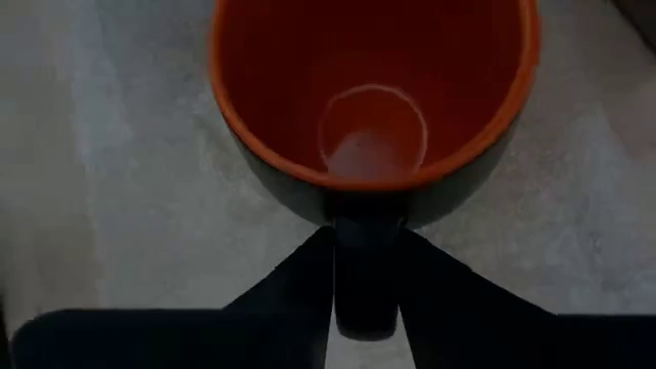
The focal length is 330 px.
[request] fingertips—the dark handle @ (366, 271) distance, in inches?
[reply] Approx. 0.9 inches
